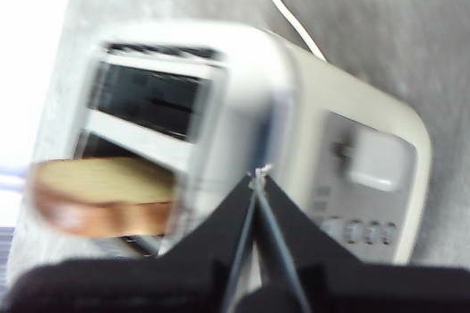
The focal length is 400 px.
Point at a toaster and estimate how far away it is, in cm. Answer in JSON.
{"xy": [216, 101], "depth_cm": 19.9}
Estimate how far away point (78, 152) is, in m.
0.32
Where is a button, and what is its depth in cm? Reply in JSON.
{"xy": [353, 231], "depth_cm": 21.6}
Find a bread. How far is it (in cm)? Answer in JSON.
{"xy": [92, 197], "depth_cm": 21.0}
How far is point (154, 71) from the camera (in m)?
0.26
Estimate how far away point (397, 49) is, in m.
0.34
